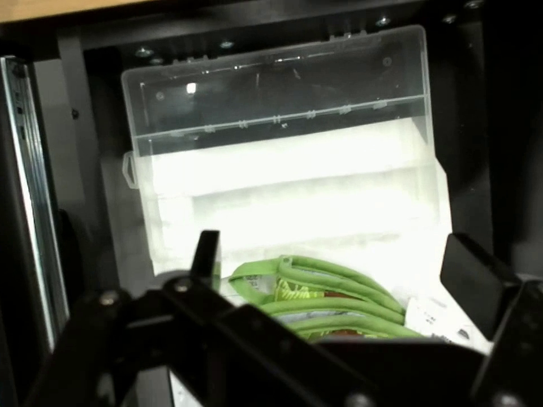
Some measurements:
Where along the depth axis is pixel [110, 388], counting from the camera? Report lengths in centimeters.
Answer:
8.0
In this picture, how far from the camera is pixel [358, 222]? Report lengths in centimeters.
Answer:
31.1
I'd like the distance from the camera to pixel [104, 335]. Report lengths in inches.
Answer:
3.6
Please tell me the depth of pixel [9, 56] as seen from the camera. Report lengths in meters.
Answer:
0.279
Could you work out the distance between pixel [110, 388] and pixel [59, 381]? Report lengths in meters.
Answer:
0.010
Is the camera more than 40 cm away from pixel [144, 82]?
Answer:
Nope.
